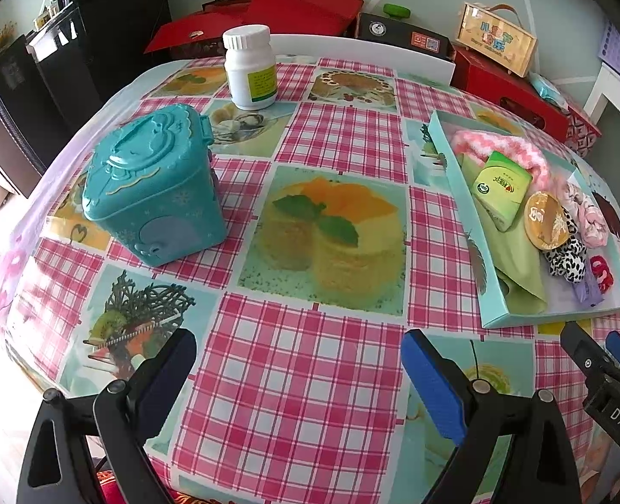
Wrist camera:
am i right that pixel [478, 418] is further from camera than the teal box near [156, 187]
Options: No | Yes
No

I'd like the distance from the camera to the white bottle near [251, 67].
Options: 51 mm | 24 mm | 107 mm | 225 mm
225 mm

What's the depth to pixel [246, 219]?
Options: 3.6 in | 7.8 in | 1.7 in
7.8 in

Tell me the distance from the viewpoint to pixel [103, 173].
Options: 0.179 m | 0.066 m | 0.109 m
0.109 m

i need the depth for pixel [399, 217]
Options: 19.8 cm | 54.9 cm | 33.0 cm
19.8 cm

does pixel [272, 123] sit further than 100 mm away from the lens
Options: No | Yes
Yes

